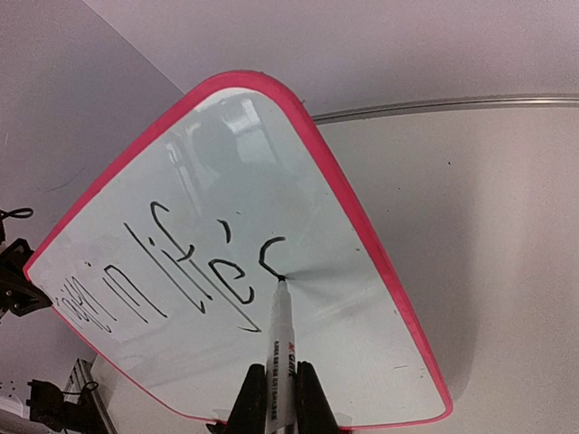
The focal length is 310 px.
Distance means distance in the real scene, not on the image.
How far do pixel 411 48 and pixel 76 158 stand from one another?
0.715 meters

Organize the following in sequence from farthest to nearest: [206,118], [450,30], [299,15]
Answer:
[299,15] → [450,30] → [206,118]

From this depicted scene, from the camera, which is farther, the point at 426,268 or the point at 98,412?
the point at 98,412

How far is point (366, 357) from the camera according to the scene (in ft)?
0.532

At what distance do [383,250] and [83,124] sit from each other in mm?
745

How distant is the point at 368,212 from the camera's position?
1.285 feet

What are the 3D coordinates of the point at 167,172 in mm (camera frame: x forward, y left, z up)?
(125, 49, 19)

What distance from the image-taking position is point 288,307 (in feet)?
0.402

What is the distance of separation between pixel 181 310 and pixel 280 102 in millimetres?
146

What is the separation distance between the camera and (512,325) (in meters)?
0.214

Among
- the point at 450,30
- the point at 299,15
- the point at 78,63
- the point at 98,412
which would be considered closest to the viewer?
the point at 450,30

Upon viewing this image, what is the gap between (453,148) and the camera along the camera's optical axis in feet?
1.171

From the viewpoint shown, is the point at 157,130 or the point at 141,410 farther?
the point at 141,410

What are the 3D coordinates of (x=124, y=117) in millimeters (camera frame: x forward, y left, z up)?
(678, 395, 246)

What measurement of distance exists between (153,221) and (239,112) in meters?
0.076

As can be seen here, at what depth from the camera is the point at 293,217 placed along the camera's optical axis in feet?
0.397

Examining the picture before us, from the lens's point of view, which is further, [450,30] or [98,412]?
[98,412]

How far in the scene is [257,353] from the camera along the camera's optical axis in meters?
0.188

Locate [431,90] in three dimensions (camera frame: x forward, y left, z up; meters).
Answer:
(0.434, -0.237, 0.203)

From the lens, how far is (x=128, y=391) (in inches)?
19.08

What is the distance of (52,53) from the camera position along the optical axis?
1.709 feet

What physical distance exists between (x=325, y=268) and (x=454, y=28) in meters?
0.395

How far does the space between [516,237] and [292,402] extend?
28.8 centimetres
